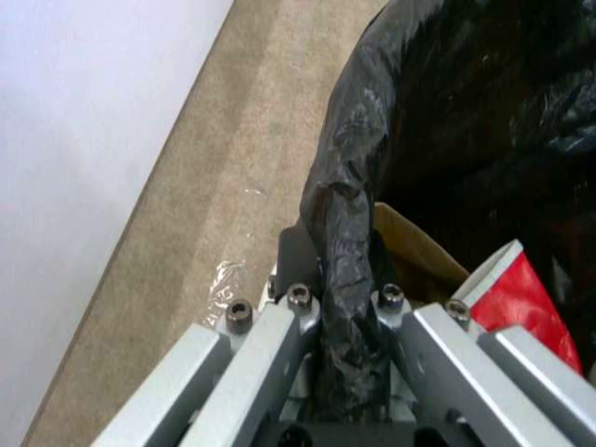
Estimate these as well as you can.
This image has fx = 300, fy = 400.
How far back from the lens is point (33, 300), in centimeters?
~42 centimeters
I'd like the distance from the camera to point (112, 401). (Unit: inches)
~18 inches
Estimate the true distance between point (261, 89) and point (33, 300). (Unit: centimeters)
~56 centimeters
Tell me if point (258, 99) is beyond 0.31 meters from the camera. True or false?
true
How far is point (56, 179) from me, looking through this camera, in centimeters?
~42 centimeters
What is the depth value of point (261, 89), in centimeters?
~78 centimeters
